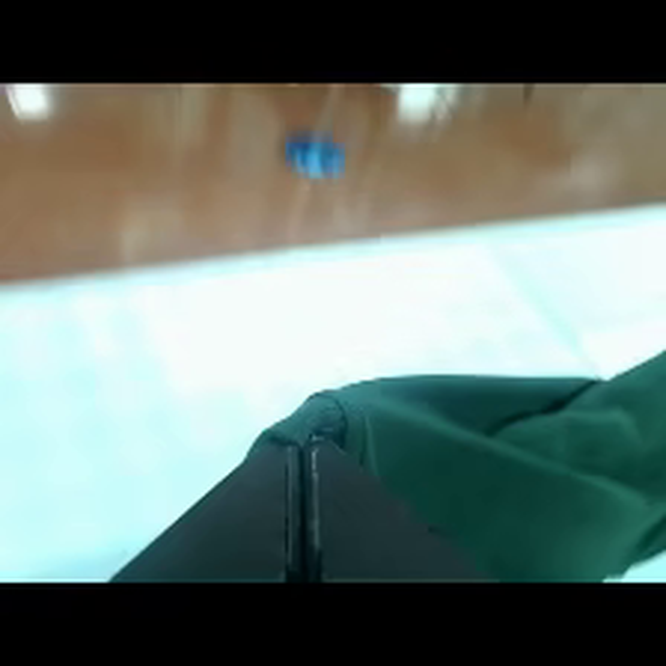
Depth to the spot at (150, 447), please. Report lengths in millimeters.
766
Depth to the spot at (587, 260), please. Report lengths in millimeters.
1186
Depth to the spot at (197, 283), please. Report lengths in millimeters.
942
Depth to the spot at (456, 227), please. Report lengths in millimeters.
1155
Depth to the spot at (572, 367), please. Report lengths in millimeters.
1008
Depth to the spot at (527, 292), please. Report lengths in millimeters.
1092
